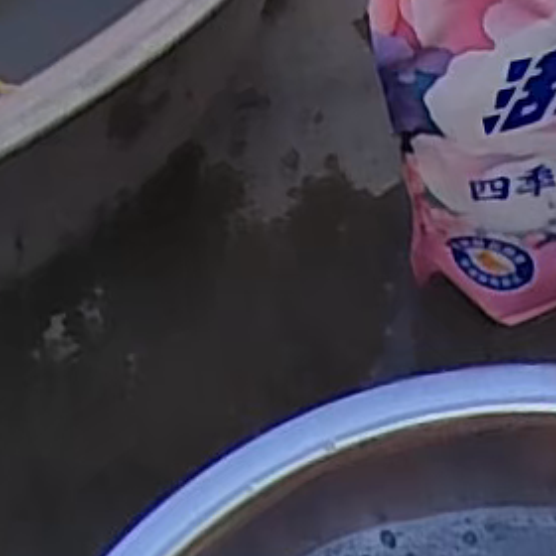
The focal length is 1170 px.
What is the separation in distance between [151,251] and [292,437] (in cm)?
22.7

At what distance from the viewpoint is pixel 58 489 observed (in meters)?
0.582

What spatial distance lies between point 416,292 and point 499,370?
17.4cm

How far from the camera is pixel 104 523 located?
559 millimetres

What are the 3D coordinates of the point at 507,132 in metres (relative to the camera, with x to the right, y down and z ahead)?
(0.099, -0.063, 0.496)

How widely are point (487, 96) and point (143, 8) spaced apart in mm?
147

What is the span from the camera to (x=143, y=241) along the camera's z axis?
65.6 cm

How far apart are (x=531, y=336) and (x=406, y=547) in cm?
16.8

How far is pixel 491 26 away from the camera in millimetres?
459

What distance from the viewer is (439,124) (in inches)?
19.60

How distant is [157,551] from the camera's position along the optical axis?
1.440 ft

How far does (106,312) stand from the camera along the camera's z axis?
633 mm

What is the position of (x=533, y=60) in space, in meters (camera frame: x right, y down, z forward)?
(0.104, -0.089, 0.469)

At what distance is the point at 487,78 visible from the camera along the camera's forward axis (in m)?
0.477

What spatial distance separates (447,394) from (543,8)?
156 mm

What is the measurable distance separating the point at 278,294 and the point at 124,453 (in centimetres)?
11.7

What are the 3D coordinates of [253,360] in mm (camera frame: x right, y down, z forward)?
(-12, 42, 613)

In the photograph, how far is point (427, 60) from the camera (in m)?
0.475
